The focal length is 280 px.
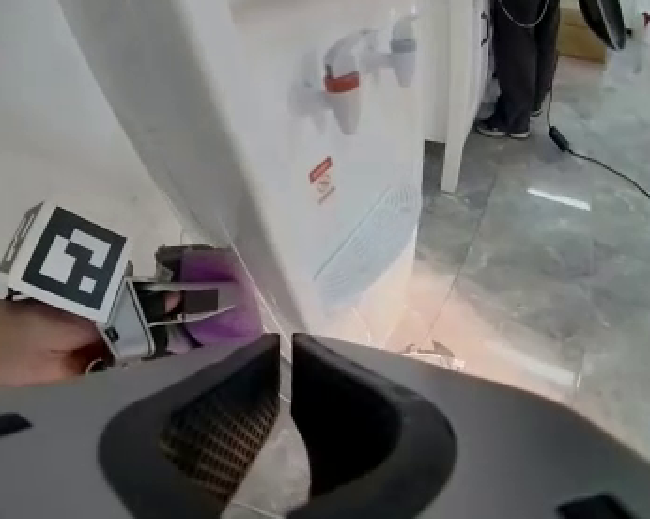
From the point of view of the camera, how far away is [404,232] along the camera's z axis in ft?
1.35

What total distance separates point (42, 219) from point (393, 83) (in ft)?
1.05

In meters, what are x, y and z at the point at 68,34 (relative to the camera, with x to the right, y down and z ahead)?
(-0.467, -0.386, 0.283)

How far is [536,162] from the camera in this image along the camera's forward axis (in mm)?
1051

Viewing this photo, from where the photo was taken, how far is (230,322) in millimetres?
266

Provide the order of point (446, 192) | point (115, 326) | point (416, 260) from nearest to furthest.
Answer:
point (115, 326) < point (416, 260) < point (446, 192)

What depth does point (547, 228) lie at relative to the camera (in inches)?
33.71

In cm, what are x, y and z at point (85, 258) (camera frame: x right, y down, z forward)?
(-14.4, 0.6, 13.9)

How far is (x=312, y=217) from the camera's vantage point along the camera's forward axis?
27.9 centimetres

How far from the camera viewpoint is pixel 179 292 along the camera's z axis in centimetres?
21.5

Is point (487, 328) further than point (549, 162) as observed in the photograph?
No

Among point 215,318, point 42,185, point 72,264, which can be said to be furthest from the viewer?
point 42,185

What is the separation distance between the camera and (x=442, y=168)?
111.3cm

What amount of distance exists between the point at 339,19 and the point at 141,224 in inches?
25.49

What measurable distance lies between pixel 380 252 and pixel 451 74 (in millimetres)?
700

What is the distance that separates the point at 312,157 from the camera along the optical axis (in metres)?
0.24

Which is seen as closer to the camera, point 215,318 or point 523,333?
point 215,318

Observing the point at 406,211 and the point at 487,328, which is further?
the point at 487,328

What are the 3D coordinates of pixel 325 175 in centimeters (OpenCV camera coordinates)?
(0.2, -8.0, 26.5)

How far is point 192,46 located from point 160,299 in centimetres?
18.2

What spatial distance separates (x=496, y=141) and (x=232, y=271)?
138.6 centimetres

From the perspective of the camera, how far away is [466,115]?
2.769 feet

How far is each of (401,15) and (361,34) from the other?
0.09 m
